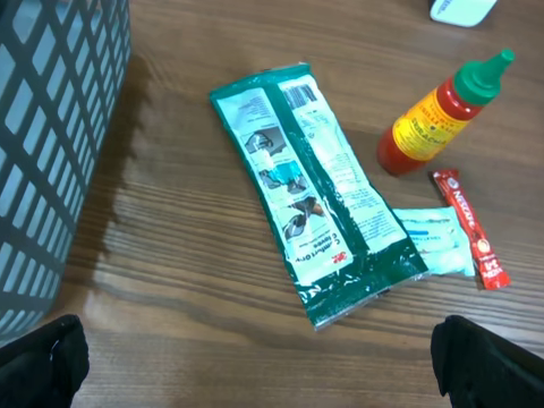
Operator: Relative to my fingertips, how far to the side is the grey grid-patterned basket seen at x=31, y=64? (in inches) Tell me briefly.
Robot: About 4.9 inches to the left.
Operator: Teleop check — nudging the hand 10 inches forward, would it still be short of the grey grid-patterned basket? True or false?
Robot: False
